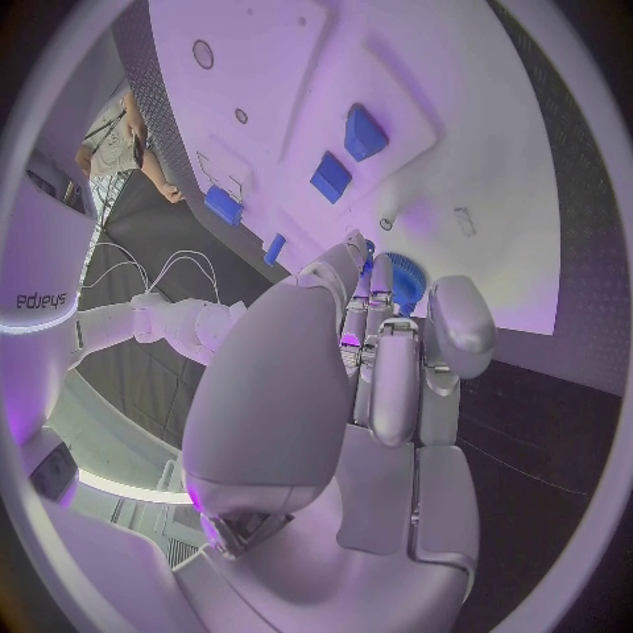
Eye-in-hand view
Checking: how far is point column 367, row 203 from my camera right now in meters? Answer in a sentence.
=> From the lens, point column 367, row 203 is about 0.127 m away.
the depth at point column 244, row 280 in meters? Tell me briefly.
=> The scene depth at point column 244, row 280 is 1.025 m.
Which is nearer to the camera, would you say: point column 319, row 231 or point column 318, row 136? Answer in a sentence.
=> Between point column 319, row 231 and point column 318, row 136, the lens is nearest to point column 318, row 136.
